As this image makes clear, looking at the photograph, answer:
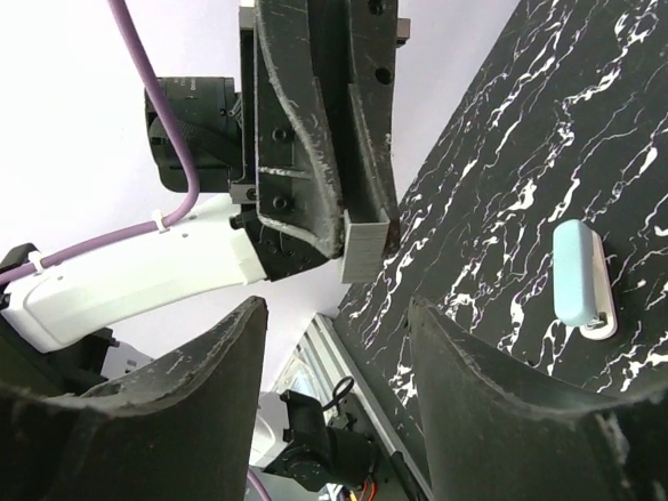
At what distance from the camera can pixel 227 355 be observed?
95 mm

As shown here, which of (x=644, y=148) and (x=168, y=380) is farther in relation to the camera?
(x=644, y=148)

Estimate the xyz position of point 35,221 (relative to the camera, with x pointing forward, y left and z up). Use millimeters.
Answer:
(637, 422, 40)

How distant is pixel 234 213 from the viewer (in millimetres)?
314

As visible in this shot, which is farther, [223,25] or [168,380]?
[223,25]

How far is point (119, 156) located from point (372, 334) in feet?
1.451

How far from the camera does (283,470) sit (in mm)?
473

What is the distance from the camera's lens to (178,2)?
584 millimetres

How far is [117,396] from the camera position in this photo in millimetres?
70

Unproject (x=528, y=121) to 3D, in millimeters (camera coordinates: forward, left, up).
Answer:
(558, -246, 163)

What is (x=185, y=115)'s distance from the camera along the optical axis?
0.860ft

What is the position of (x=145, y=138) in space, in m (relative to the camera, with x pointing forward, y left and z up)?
(0.630, 0.264, 0.157)

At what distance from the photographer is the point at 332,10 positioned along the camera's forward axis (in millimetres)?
195

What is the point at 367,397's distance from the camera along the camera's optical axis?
60.3 cm

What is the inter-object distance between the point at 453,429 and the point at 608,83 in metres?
0.523

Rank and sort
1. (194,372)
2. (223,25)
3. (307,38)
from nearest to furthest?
(194,372)
(307,38)
(223,25)

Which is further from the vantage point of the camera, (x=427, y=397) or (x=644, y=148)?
(x=644, y=148)

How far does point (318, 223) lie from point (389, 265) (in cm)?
54.2

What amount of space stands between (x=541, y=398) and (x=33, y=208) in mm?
727

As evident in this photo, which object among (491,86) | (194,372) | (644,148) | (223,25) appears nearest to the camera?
(194,372)

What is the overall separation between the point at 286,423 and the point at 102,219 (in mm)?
414

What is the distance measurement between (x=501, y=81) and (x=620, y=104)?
209 mm

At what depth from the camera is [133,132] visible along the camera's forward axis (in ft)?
2.045
